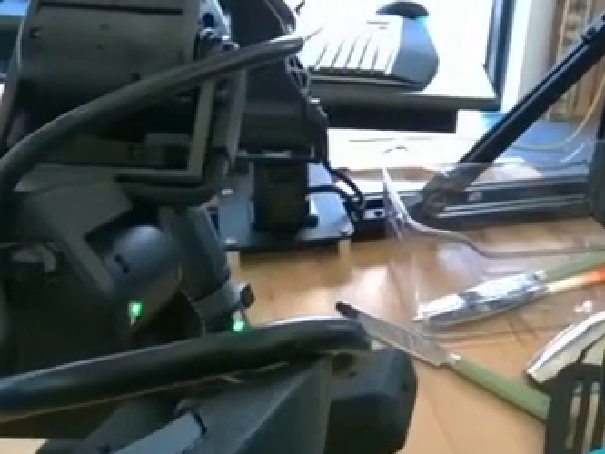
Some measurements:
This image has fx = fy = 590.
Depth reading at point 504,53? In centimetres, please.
335.9
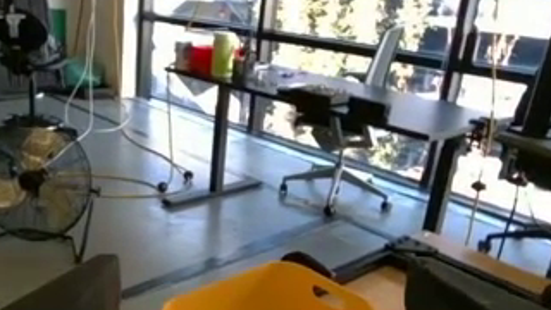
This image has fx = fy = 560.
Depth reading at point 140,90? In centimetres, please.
528.9
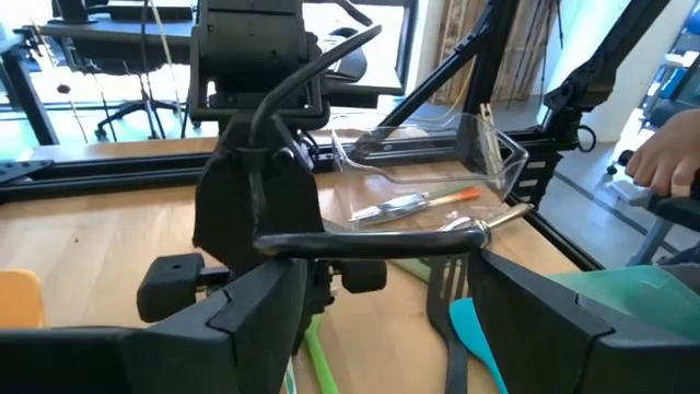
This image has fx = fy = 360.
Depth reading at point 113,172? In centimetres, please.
54.4
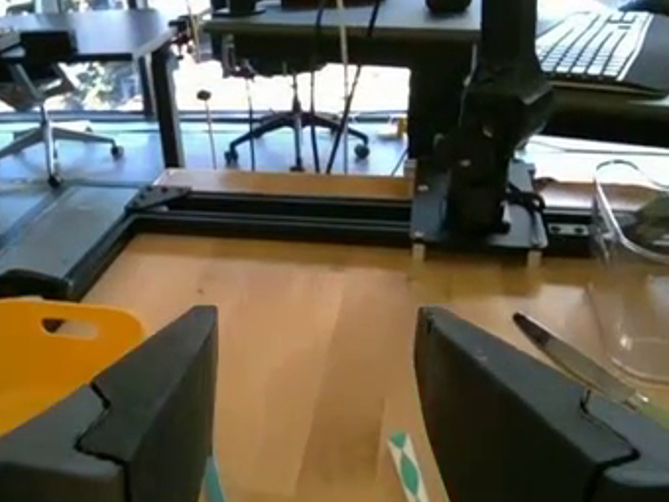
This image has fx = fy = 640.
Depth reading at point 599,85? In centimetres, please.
87.5
